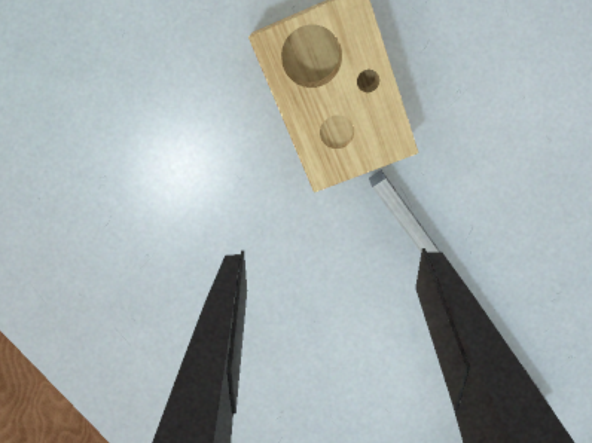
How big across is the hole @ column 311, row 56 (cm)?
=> 3.0 cm
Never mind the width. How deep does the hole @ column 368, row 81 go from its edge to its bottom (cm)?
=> 1.5 cm
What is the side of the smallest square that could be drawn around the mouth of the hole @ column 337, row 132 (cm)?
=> 1.8 cm
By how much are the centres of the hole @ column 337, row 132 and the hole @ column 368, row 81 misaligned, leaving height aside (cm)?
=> 3.0 cm
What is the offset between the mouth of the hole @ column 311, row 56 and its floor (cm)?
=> 1.7 cm
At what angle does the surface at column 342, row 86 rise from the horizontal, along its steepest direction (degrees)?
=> 0°
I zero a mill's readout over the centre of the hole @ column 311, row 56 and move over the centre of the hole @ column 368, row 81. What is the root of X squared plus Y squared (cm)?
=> 3.1 cm
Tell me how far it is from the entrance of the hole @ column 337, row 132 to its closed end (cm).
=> 0.5 cm
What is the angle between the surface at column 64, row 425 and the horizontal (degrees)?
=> 90°
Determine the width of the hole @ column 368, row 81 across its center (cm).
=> 1.1 cm
